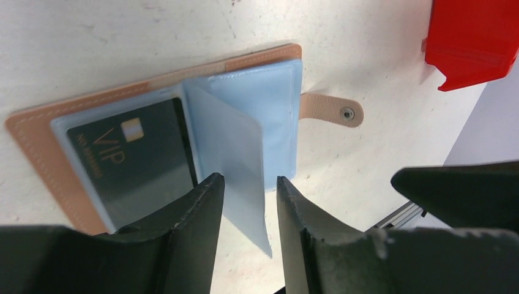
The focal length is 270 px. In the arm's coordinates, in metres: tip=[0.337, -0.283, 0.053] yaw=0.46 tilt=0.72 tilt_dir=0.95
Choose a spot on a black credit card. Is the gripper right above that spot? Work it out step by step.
Black credit card: at (132, 147)
Spot straight below the gripper: (248, 180)
Error right in the image ≈ -0.048 m
Error up in the image ≈ 0.023 m
Image right, in the arm's axes = (cos(yaw), sin(yaw)) = (cos(0.46), sin(0.46)) = (0.896, 0.444)
Image up, in the arm's axes = (-sin(yaw), cos(yaw)) = (-0.444, 0.896)
Move = error right * image right + error up * image up = -0.048 * (0.896, 0.444) + 0.023 * (-0.444, 0.896) = (-0.053, -0.001) m
Target = tip + move = (0.337, -0.283) + (-0.053, -0.001) = (0.284, -0.284) m
Distance to move = sqrt((-0.053)^2 + (-0.001)^2) = 0.053 m
Lined up (within 0.02 m)? 0.053 >= 0.02, so no
